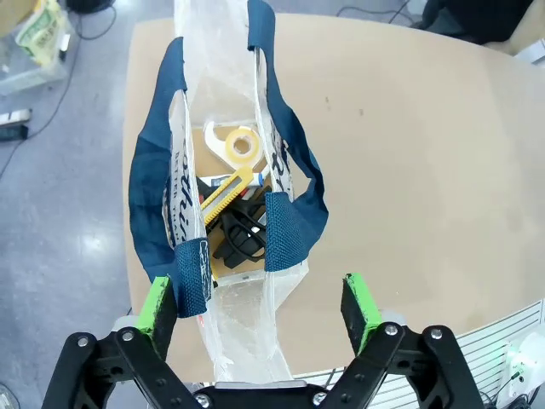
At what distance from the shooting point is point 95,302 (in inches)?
50.77

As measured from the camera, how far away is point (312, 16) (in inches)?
18.67

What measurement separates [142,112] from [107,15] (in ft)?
4.905

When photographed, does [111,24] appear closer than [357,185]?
No

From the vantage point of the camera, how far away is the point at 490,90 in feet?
1.698

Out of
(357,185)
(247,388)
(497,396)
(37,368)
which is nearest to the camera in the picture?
(247,388)

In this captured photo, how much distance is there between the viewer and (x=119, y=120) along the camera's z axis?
133.6cm

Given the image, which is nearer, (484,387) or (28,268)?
(484,387)

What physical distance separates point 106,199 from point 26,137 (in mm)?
641

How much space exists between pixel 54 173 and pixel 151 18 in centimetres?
96.8

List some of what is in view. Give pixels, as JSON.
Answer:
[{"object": "navy strap handles", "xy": [280, 224]}]

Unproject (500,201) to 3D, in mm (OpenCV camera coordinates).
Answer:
(483, -19, 508)

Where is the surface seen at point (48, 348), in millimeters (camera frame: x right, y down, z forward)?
(-1159, 737, 1242)

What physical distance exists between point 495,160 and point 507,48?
36.8 cm

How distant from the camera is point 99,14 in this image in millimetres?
1336

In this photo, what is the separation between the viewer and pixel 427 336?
0.305ft

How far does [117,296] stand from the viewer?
1301 millimetres

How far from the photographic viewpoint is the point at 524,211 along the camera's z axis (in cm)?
51.7
